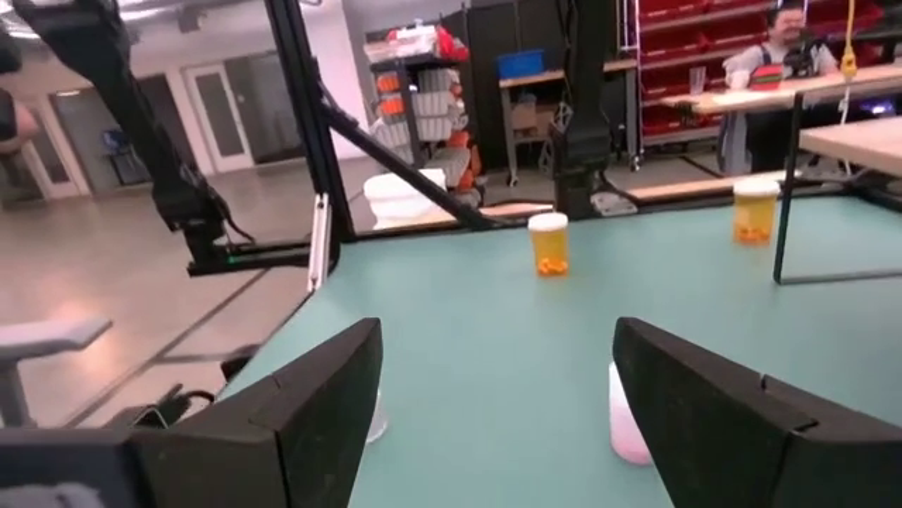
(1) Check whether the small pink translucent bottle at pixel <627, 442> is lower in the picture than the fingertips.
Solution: Yes.
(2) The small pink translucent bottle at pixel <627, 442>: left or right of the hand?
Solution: Going by the photo, right.
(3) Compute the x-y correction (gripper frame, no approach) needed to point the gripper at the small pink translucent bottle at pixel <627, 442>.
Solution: Move 95 mm right and 146 mm down.
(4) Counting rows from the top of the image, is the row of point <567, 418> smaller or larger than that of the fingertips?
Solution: The row number is larger for point <567, 418>.
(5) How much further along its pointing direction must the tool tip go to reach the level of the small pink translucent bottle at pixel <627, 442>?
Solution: It's 122 mm.
